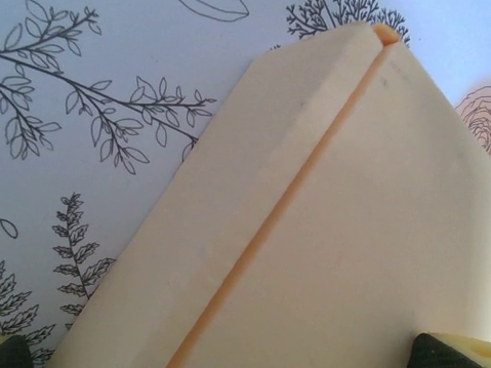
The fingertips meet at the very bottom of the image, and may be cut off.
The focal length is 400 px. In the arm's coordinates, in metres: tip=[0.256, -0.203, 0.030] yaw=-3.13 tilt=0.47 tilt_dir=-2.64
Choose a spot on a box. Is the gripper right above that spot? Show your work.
Box: pixel (320, 217)
Where the gripper would land: (218, 352)
Error right in the image ≈ 0.013 m
Error up in the image ≈ 0.036 m
Image right, in the arm's axes = (cos(yaw), sin(yaw)) = (cos(-3.13), sin(-3.13)) = (-1.000, -0.012)
Image up, in the arm's axes = (-sin(yaw), cos(yaw)) = (0.012, -1.000)
Move = error right × image right + error up × image up = 0.013 × (-1.000, -0.012) + 0.036 × (0.012, -1.000) = (-0.013, -0.036) m
Target = tip + move = (0.256, -0.203) + (-0.013, -0.036) = (0.243, -0.239) m
Distance to move = √((-0.013)² + (-0.036)²) = 0.038 m
Lined up (within 0.02 m)? 0.038 ≥ 0.02, so no
